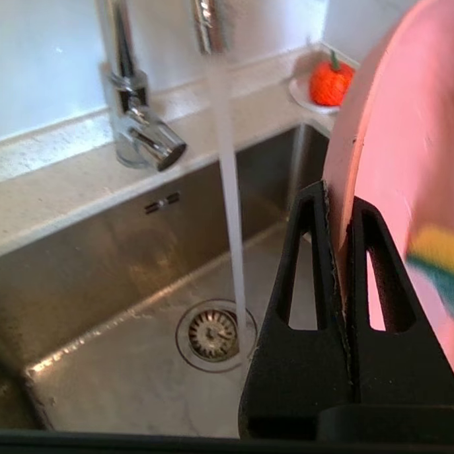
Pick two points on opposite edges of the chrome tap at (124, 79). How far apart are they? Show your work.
Actual size ≈ 16.9 cm
Endpoints: (96, 6), (159, 171)
Size in pixels = √((159 − 96)² + (171 − 6)²) = 177 px
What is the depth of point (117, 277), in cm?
60.3
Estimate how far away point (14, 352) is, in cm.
55.9
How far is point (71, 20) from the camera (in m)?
0.45
